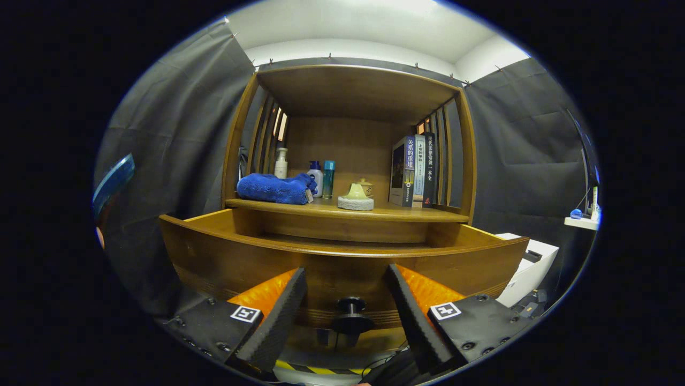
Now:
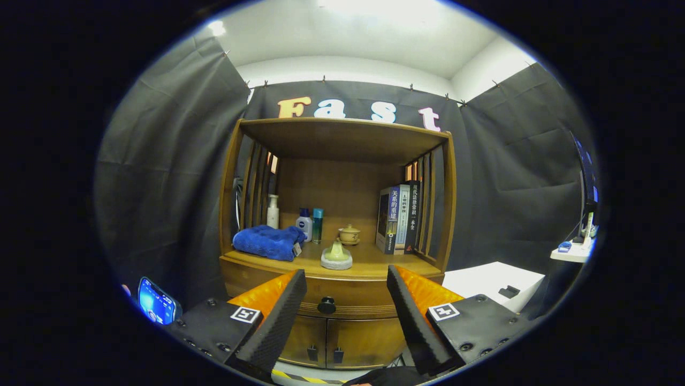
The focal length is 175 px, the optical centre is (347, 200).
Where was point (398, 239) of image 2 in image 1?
[416, 190]
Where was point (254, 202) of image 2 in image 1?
[262, 157]
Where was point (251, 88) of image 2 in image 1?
[256, 66]
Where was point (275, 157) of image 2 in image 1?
[285, 115]
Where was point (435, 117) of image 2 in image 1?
hidden
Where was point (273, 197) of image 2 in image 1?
[282, 150]
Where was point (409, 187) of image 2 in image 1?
[424, 137]
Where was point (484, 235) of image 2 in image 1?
[492, 209]
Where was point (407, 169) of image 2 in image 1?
[419, 128]
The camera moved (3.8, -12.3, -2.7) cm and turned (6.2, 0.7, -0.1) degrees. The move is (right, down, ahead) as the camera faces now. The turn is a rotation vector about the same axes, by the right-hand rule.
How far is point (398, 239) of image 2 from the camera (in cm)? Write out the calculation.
Match in image 1: (416, 190)
Lens distortion: too large to triangulate
Depth ≈ 53.2 cm
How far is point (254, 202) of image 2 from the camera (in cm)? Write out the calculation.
Match in image 1: (262, 157)
Lens distortion: too large to triangulate
Depth ≈ 53.1 cm
